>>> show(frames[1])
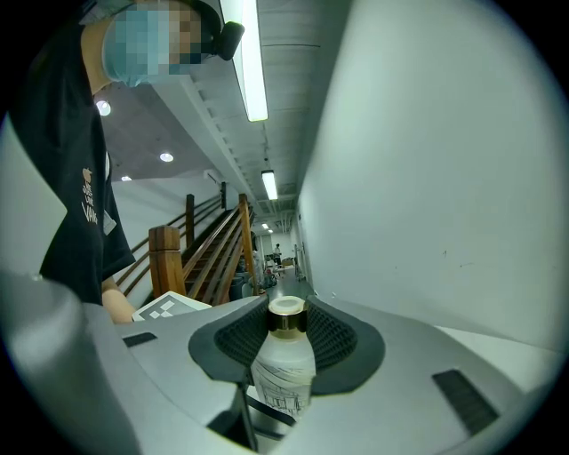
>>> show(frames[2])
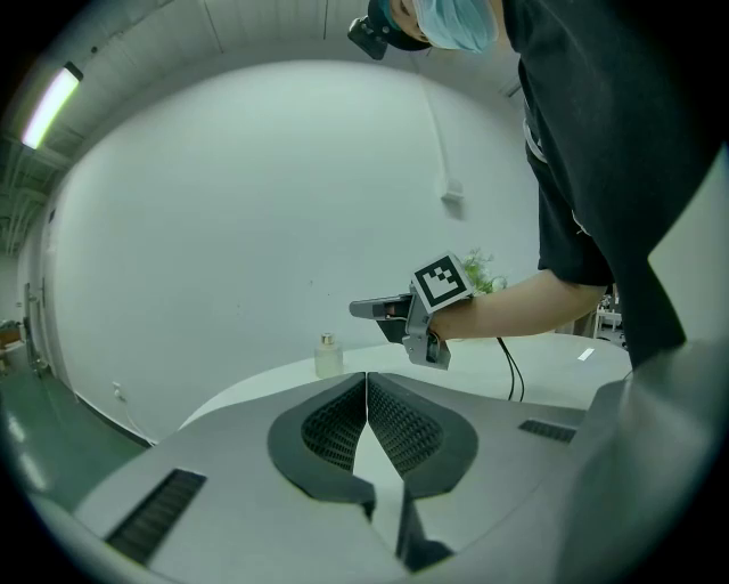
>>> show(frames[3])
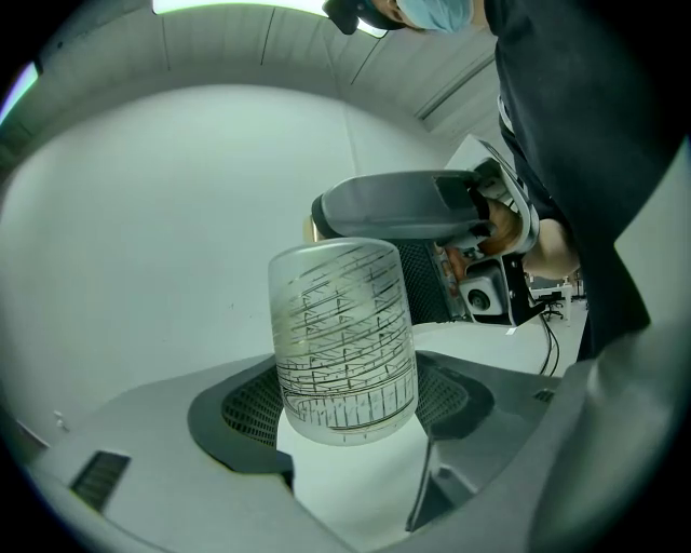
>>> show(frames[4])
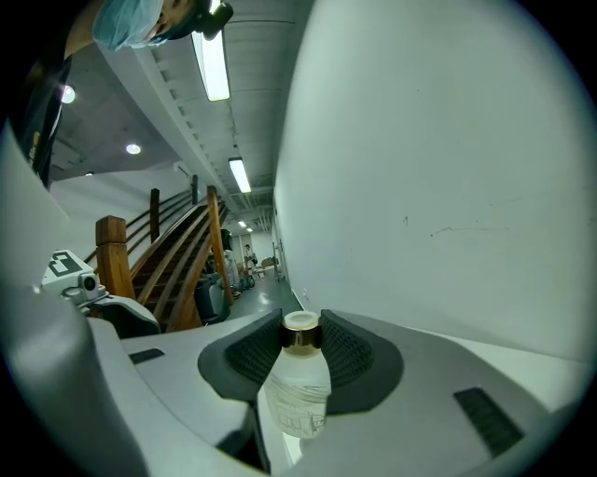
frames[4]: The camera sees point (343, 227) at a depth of 1.8 feet.
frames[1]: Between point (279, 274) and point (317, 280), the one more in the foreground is point (317, 280).
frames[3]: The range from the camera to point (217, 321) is 1.4 feet.
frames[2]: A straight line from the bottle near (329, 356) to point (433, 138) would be 3.2 feet long.
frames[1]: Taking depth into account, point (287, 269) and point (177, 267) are 14.8 feet apart.
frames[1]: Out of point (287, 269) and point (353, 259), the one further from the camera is point (287, 269).
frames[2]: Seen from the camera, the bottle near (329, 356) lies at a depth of 1.2 feet.
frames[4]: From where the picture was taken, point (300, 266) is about 5.2 feet away.
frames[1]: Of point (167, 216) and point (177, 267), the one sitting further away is point (167, 216).
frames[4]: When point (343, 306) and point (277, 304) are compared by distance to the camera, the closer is point (343, 306).
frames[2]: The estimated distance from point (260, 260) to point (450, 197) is 2.4 feet.
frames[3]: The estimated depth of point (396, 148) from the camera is 3.0 feet.
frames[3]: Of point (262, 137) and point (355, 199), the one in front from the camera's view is point (355, 199).
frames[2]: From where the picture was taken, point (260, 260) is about 1.6 feet away.
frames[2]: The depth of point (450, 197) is 1.9 feet.
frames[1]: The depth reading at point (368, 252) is 2.4 feet.
